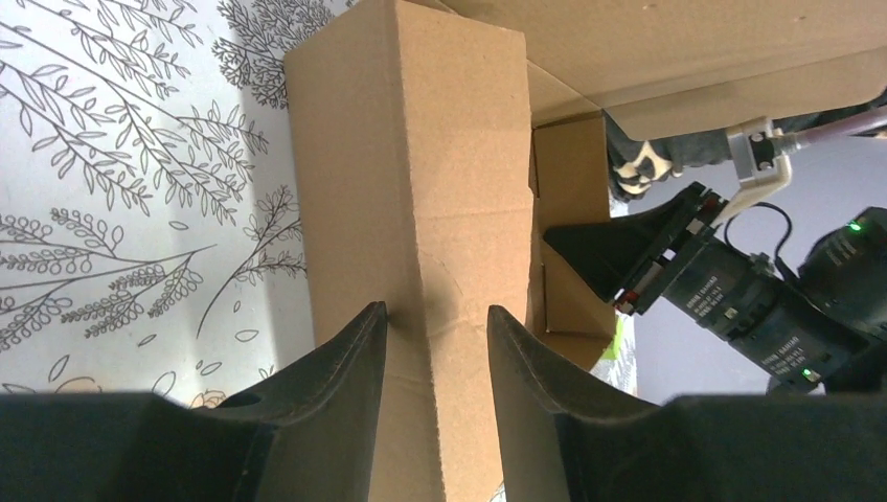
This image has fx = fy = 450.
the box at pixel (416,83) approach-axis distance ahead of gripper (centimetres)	5
